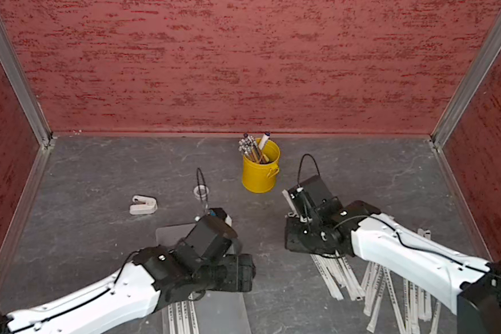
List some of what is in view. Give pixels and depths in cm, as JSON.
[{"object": "yellow metal cup", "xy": [258, 177], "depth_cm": 105.3}, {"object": "white plastic clip", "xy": [141, 204], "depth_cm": 105.7}]
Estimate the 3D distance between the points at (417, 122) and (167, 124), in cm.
75.0
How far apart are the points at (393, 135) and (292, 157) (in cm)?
34.0
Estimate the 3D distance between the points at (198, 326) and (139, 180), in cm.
43.6
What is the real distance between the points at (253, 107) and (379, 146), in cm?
38.7
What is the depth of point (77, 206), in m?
1.07
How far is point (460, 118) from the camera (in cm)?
117.8
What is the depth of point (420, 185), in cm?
112.6
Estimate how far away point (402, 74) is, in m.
1.11
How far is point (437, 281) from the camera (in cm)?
51.0
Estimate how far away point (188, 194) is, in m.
1.10
